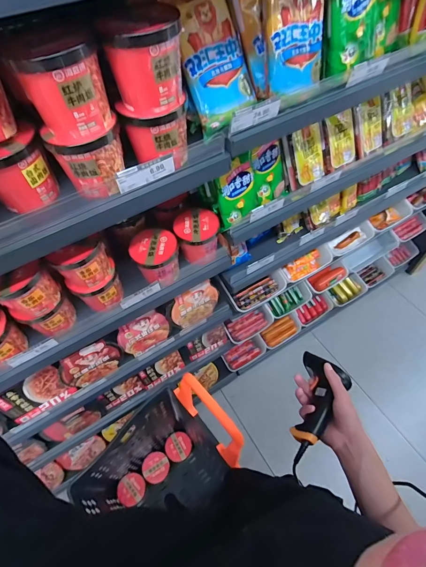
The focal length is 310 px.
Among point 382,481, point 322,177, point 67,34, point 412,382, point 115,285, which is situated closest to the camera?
point 67,34

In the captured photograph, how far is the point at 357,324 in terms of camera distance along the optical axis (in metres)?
1.892

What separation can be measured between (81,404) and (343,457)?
91.4 centimetres

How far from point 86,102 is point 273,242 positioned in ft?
2.453

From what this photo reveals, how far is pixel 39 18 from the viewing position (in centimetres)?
44.0

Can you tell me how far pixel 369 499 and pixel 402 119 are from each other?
97.3 centimetres

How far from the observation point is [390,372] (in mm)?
1914

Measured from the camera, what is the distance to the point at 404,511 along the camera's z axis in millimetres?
430

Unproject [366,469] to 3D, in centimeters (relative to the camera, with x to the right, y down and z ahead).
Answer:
(22.7, 27.6, 45.9)

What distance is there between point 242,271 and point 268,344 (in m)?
0.752

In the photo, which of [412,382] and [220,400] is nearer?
[220,400]

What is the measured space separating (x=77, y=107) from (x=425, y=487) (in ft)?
6.781

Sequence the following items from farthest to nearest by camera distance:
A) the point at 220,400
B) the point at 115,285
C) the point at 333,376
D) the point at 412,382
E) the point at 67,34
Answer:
the point at 412,382 > the point at 220,400 > the point at 115,285 > the point at 333,376 > the point at 67,34

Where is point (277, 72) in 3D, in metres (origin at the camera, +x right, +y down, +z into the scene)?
(0.109, -0.352, 0.518)

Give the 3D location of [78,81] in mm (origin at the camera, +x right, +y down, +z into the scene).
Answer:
(-166, -249, 382)

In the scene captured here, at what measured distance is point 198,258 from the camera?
2.585ft

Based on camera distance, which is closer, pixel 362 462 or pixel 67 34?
pixel 67 34

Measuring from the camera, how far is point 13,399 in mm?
841

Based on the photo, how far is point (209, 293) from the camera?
0.954m

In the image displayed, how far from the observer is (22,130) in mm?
468

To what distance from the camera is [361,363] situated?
75.74 inches

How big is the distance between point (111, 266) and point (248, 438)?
4.204 ft

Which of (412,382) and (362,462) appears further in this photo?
(412,382)
